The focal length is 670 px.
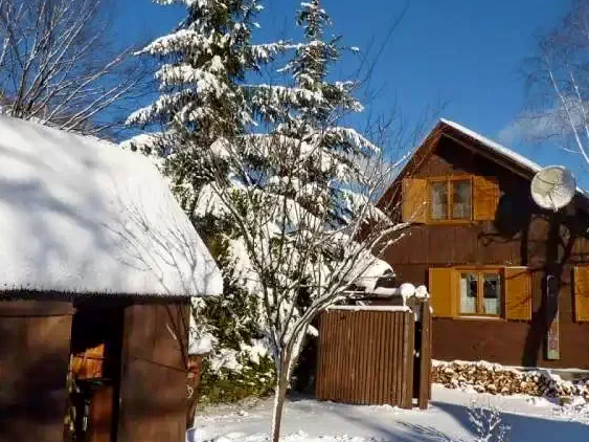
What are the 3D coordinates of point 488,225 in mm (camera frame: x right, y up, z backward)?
(5110, -124, -17330)

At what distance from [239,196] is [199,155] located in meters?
2.38

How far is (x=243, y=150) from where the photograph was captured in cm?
910

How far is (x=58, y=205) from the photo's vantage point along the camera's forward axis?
7.98m

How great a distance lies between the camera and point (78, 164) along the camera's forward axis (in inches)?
365

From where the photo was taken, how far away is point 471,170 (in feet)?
58.5

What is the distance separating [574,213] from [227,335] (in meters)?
8.93

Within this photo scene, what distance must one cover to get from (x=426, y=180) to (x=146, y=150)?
25.5 feet

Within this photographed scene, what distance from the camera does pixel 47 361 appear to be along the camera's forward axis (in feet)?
23.8

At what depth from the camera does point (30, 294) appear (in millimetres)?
6935

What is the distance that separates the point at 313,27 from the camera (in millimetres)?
19501

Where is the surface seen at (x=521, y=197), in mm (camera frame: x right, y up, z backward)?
(5870, 609, -16929)

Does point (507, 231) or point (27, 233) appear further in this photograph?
point (507, 231)

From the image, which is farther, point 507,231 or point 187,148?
point 507,231

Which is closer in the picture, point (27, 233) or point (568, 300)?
point (27, 233)

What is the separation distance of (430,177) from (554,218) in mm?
3638

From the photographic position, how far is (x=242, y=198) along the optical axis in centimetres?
1175

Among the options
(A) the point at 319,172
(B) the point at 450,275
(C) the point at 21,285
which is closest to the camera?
(C) the point at 21,285

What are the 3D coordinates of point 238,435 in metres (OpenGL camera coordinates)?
(-0.78, -2.95, -9.24)

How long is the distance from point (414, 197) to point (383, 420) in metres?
8.50

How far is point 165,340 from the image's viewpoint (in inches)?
353

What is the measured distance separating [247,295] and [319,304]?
21.7ft

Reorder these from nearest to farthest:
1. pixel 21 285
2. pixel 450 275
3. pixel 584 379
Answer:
pixel 21 285 < pixel 584 379 < pixel 450 275
